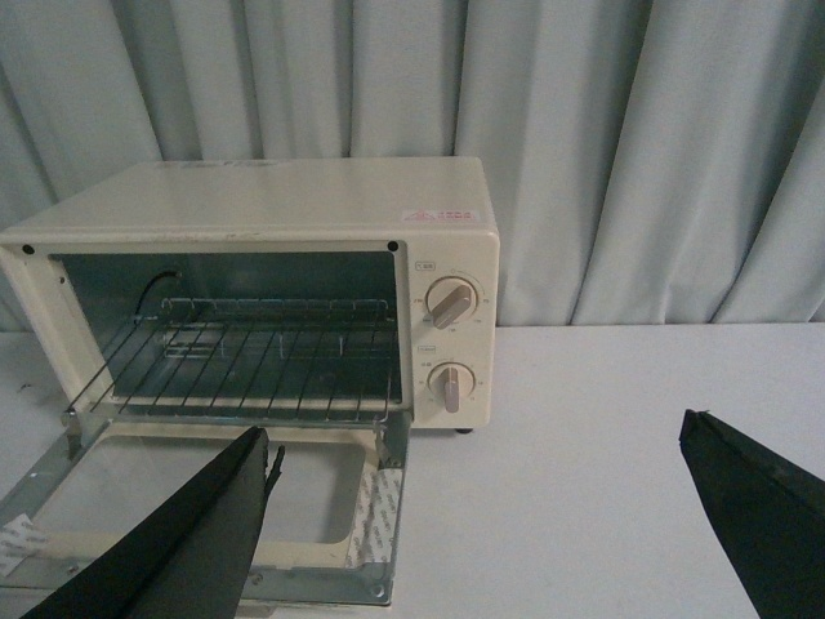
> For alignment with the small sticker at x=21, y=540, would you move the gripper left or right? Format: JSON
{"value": "left"}
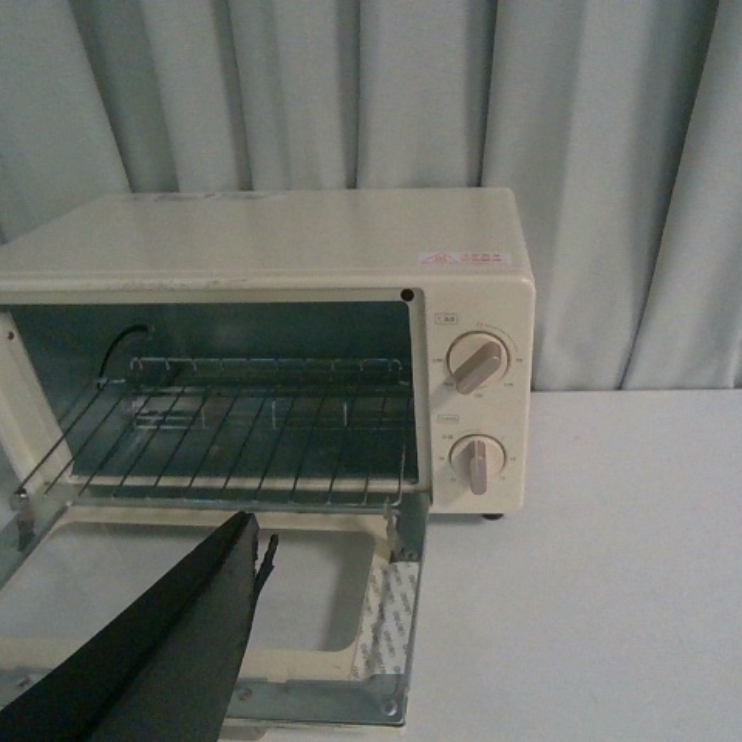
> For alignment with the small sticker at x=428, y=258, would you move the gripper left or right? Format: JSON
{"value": "left"}
